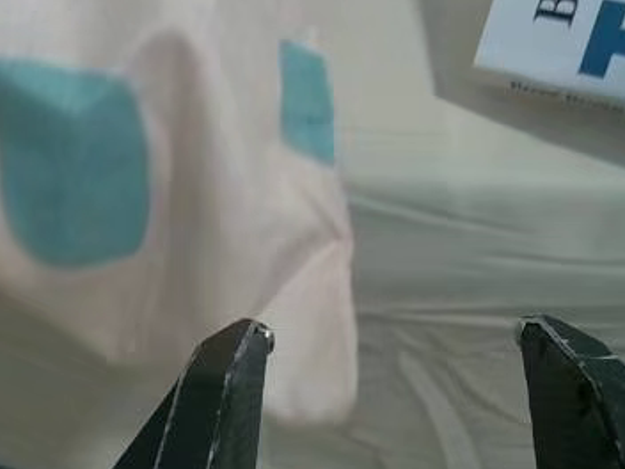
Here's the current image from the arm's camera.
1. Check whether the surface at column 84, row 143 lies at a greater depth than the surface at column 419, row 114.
No
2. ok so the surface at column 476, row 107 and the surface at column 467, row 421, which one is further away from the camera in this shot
surface at column 467, row 421
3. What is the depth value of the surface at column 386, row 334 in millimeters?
282
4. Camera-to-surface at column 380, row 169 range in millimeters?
242
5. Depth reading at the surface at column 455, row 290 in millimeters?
265
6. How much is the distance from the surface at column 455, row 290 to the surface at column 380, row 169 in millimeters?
56
